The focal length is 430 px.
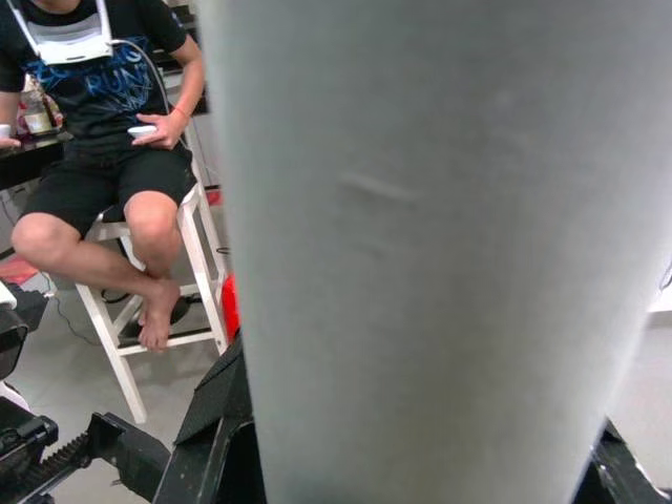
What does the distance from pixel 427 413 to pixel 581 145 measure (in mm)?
34

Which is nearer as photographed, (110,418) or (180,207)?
(110,418)

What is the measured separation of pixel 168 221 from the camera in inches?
43.92

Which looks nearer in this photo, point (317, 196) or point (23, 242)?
point (317, 196)

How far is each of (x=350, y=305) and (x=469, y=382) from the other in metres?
0.017

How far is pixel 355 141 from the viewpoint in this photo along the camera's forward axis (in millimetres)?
40

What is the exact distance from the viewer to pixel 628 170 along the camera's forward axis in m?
0.040

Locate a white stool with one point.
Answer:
[204,248]

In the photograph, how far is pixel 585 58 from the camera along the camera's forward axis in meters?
0.036

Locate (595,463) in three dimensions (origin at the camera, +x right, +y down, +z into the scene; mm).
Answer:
(38, 32, 62)

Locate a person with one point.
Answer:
(106, 135)

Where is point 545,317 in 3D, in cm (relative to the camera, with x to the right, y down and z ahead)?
(2.3, 0.8, 4.6)

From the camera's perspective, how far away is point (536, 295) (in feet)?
0.148

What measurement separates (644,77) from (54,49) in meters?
1.378

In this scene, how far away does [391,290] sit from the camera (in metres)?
0.046

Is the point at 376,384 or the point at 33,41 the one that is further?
the point at 33,41

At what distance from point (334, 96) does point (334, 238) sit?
1.4 cm

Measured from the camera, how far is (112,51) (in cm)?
112.2

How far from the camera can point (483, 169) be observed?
0.129 ft
